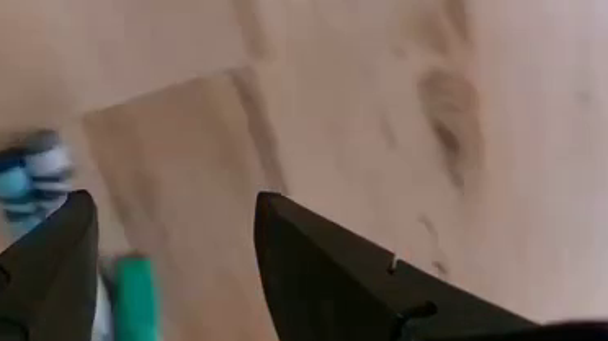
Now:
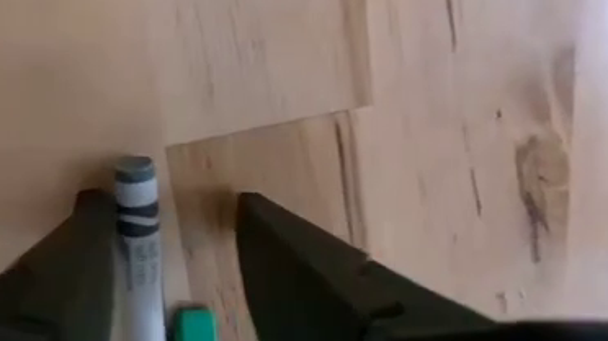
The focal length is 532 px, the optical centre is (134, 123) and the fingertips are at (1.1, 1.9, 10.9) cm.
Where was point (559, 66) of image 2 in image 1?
out of view
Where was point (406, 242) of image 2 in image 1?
[321, 180]
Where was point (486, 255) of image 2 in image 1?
[405, 185]
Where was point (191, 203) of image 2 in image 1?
[114, 164]
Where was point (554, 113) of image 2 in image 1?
[453, 43]
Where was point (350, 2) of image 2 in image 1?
out of view
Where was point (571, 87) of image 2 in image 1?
[465, 17]
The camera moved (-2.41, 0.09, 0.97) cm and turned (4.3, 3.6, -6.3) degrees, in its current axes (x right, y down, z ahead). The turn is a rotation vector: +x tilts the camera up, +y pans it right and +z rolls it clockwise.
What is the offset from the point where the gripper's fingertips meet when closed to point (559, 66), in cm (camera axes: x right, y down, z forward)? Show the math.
Same point in image 1: out of view, so can't triangulate
Depth by eye ≈ 10.5 cm
Right of the camera = (x − centre x) × depth / focal length = (559 − 134) × 10.5 / 532 = 8.4 cm
Down from the camera = (y − centre y) × depth / focal length = (66 − 123) × 10.5 / 532 = -1.1 cm
Offset = (right, down, depth) − fingertips = (8.4, -1.1, 10.5) − (1.1, 1.9, 10.9) = (7.3, -3.0, -0.4) cm
Is that point where the fingertips would close? no
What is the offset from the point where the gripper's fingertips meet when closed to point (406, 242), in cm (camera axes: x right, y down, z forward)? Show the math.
Same point in image 1: (321, 180)
Lens distortion: small
With the camera's turn undone = (321, 180) rotated by (-4.3, -3.6, 6.3) degrees = (277, 238)
Shift in x = 277 − 406 = -129 px
Pixels from centre = 277 − 134 = 143 px
Depth = (focal length × move right − pixels from centre × move ahead) / shift = (532 × (-2.41) − 143 × 0.97) / (-129) = (-1282.12 − 138.71) / (-129) = -1420.83 / (-129) = 11.0 cm
Right of the camera = (x − centre x) × depth / focal length = (406 − 134) × 11.0 / 532 = 5.6 cm
Down from the camera = (y − centre y) × depth / focal length = (242 − 123) × 11.0 / 532 = 2.5 cm
Offset = (right, down, depth) − fingertips = (5.6, 2.5, 11.0) − (1.1, 1.9, 10.9) = (4.5, 0.6, 0.1) cm
Is that point where the fingertips would close? maybe
